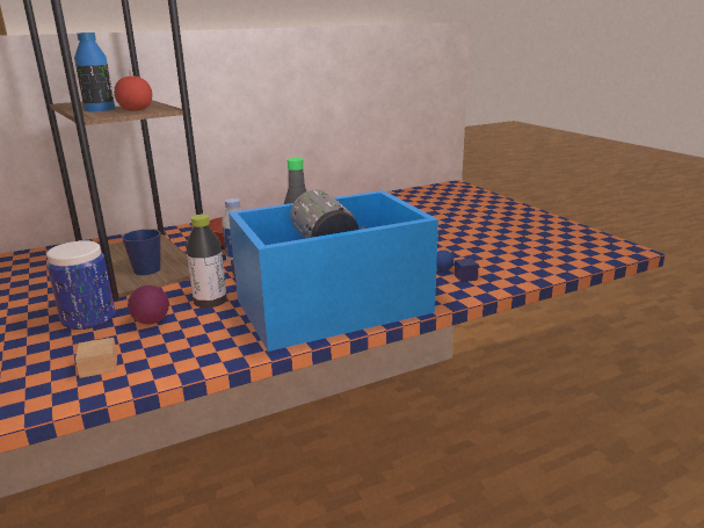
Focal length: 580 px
Determine the distance from the block at [96, 357] to the bottle at [93, 74]. In cm, please. Roughly is fine. Answer: 52 cm
In this picture, how far from the camera is the block at [96, 357] in cm? Roughly is fine. Answer: 84 cm
The cube at [466, 269] is further than the ball at [149, 304] by how much in cm? Roughly is fine. Answer: 16 cm
Pick the farther one: the surface at [17, 52] or the surface at [138, 294]. Answer: the surface at [17, 52]
What is the distance between the camera and the bottle at [93, 74] in cm? Roughly is fine. Answer: 104 cm
What's the distance from my viewpoint to the surface at [442, 274] in cm? Roughly is fine. Answer: 116 cm
